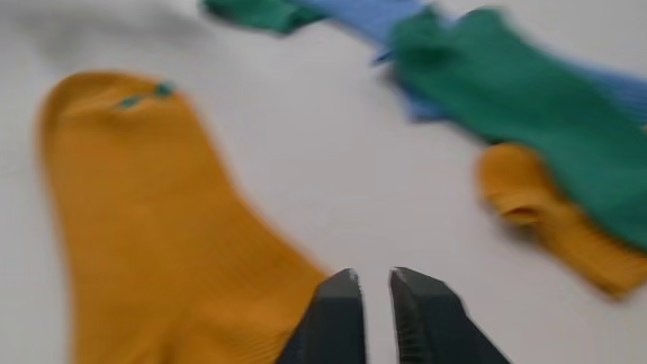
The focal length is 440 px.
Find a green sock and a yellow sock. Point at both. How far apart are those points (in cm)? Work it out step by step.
Green sock: pixel (495, 85), depth ≈ 23.9 cm
Yellow sock: pixel (194, 295), depth ≈ 16.0 cm
Difference in the image plane ≈ 17.4 cm
Depth difference = 23.9 - 16.0 = 7.9 cm
Total distance = √(difference in the image plane² + depth difference²) = √(17.4² + 7.9²) = 19.1 cm
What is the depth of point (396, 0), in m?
0.323
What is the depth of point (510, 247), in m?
0.193
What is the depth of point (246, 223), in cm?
18.2
